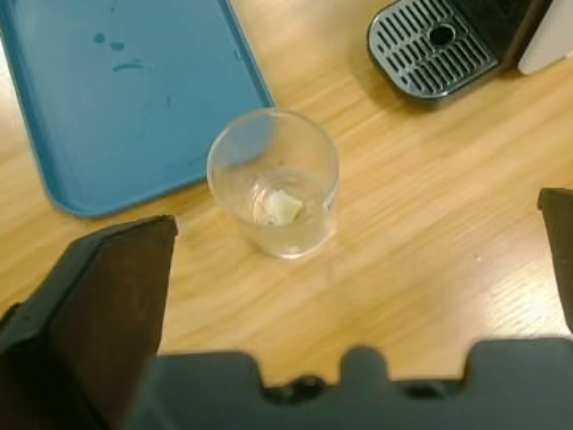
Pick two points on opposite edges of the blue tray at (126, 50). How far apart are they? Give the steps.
True span ≈ 17.1 cm
Edge pixels: (19, 101), (236, 22)
Span in the image = √((236 - 19)² + (101 - 22)²) = 231 px
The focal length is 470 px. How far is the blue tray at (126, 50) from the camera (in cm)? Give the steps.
Depth = focal length · true span / span in the image = 470 · 17.1 / 231 = 34.8 cm
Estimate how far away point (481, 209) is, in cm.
34.4
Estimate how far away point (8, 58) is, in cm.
35.3
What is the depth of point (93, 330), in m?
0.084
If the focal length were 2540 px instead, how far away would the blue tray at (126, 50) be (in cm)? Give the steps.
Depth = focal length · true span / span in the image = 2540 · 17.1 / 231 = 188.0 cm
